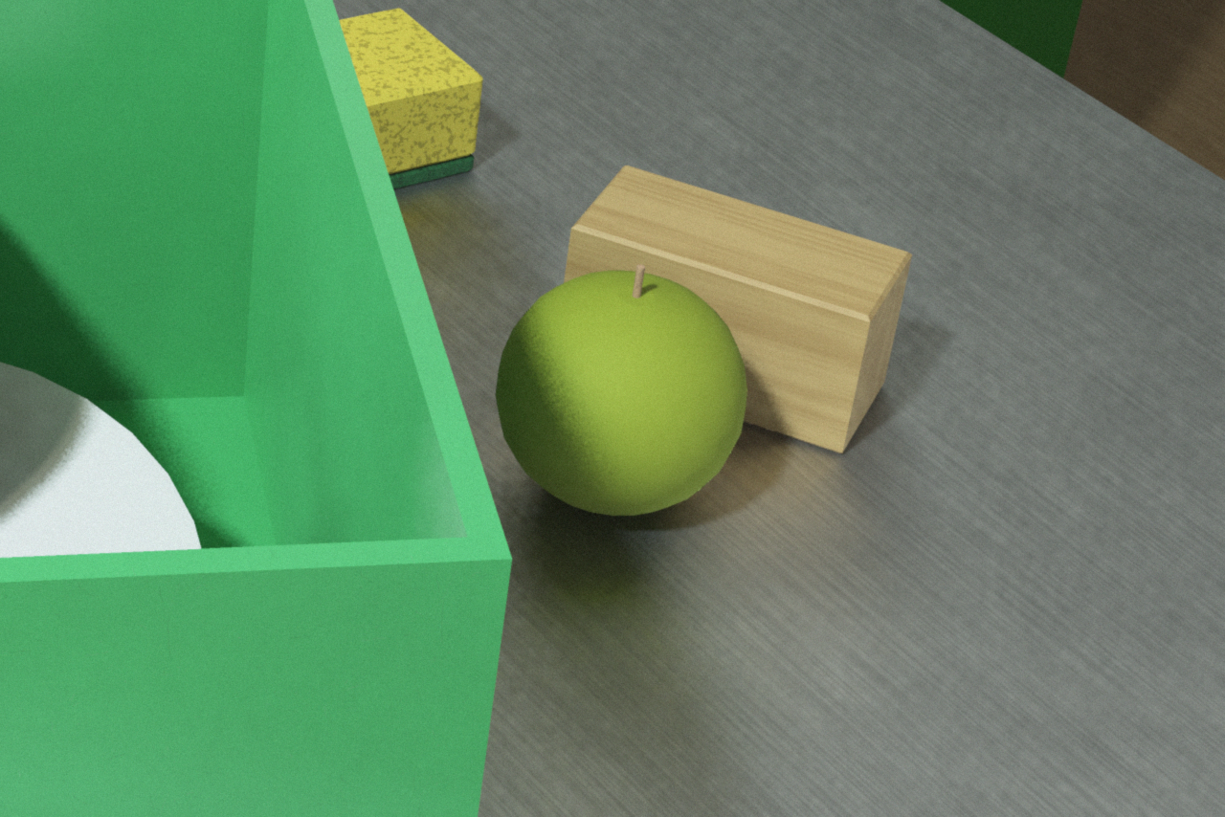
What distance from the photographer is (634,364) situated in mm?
814

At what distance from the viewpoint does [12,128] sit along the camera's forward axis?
80.6 cm

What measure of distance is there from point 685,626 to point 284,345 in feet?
0.462

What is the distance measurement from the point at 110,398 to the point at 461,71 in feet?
0.648

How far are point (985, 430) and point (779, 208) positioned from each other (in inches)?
5.57

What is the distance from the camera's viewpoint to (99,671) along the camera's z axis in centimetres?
55.0

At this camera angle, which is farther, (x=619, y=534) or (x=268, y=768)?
(x=619, y=534)

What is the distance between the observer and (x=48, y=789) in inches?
22.23

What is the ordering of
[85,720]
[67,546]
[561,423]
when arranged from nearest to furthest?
1. [85,720]
2. [67,546]
3. [561,423]

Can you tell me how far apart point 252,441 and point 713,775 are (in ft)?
0.616

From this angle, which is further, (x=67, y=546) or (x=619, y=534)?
(x=619, y=534)

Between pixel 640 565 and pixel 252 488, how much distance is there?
117mm

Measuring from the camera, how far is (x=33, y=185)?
2.686 ft

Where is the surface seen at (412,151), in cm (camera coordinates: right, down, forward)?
(-7.0, -9.0, 99.2)

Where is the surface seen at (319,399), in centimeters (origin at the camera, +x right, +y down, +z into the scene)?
(-7.6, -0.2, 73.6)

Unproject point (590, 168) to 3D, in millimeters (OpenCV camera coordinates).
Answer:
(-8, -87, 1027)

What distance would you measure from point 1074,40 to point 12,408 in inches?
104.97

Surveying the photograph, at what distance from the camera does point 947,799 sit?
77.1 centimetres

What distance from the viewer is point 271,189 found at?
80.8cm

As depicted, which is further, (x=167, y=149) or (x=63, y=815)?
(x=167, y=149)

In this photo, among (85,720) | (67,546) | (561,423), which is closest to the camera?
(85,720)

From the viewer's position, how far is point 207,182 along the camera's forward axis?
0.831m

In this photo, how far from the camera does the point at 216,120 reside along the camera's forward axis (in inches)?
32.28
